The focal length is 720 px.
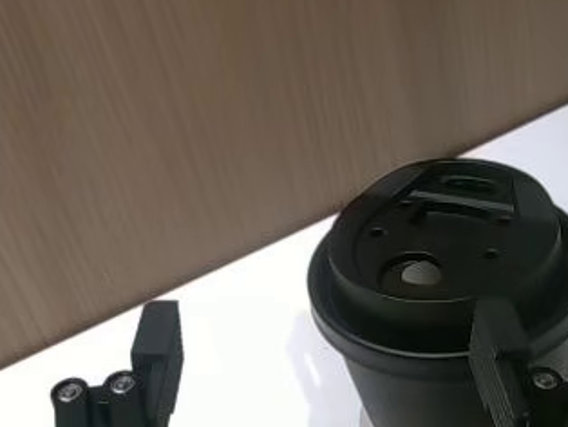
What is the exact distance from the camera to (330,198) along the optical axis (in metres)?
0.437

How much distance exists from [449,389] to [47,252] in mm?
238

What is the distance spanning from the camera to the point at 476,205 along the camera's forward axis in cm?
22.4

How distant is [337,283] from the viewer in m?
0.212

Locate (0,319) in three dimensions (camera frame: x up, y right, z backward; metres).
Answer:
(-0.053, -0.143, -0.369)

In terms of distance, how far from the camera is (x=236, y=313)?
38.9 cm

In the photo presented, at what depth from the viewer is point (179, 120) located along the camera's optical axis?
1.202ft

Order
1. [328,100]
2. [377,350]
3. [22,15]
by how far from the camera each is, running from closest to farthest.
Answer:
[377,350], [22,15], [328,100]

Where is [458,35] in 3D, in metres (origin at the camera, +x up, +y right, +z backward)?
(0.110, 0.108, -0.431)

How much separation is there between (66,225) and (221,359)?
10.3cm

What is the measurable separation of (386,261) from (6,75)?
202mm

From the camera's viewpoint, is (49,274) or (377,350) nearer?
(377,350)

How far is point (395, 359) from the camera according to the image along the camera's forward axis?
194 millimetres

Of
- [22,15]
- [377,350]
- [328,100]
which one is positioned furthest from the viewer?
[328,100]

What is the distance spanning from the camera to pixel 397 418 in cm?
21.5

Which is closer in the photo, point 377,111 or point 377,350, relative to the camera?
point 377,350

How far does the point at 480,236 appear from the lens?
21.3cm

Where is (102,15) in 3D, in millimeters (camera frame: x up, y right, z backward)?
(91, -84, -325)

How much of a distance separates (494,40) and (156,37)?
22.5 cm

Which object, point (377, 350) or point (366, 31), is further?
point (366, 31)

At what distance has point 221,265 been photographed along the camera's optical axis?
421mm

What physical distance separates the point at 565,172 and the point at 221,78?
0.234 m

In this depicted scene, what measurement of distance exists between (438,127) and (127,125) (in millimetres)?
204
